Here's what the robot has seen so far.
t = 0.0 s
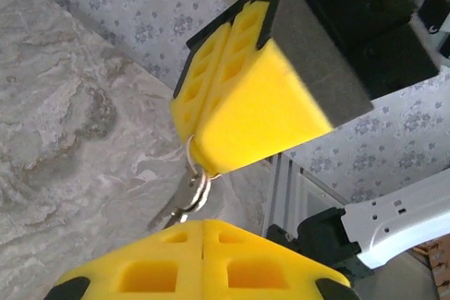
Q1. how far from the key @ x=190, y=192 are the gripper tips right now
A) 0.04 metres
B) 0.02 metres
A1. B)

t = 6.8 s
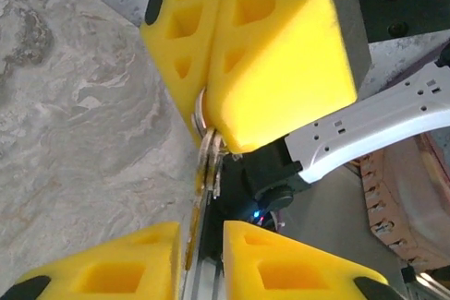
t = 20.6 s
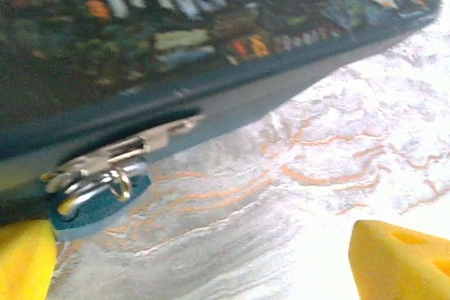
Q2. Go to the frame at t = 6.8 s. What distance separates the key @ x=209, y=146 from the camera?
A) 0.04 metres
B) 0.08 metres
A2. B)

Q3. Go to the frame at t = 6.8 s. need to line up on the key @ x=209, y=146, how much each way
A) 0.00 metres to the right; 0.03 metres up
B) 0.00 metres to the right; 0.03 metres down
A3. A)

